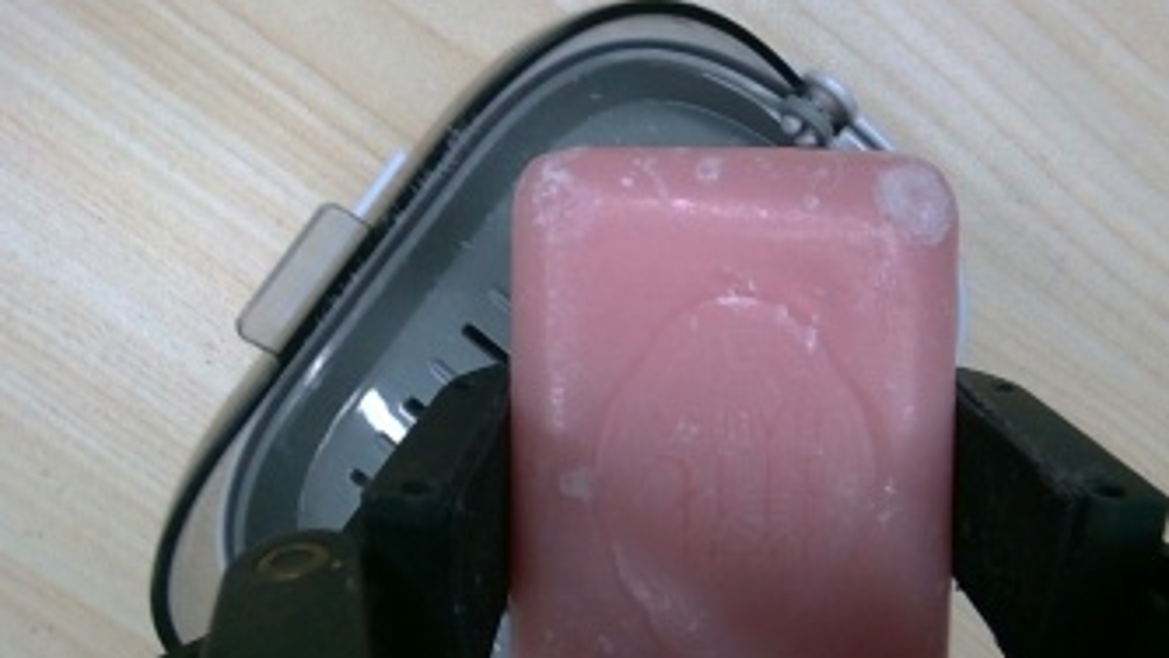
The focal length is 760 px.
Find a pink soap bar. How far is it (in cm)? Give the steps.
Position in the image: (736, 274)
Edge pixels: (516, 467), (950, 467)
Size in the image = 950 − 516 = 434 px
True size ≈ 4.9 cm
Depth = focal length × true size / size in the image = 760 × 4.9 / 434 = 8.6 cm
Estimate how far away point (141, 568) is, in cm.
16.4
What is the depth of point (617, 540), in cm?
8.4
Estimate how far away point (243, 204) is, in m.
0.156
